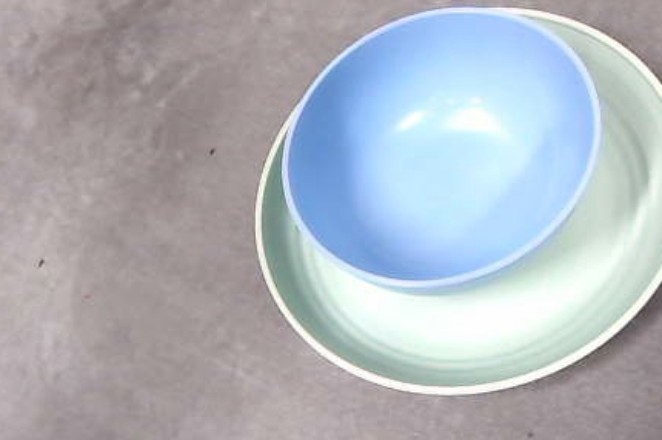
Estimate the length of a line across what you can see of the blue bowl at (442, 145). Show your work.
Physical size ≈ 13.4 cm
Edge pixels: (333, 256), (554, 35)
Size in pixels = sqrt((554 - 333)^2 + (256 - 35)^2) = 313 px
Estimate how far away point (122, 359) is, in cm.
37.8
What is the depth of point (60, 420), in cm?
37.5
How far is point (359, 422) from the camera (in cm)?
32.8
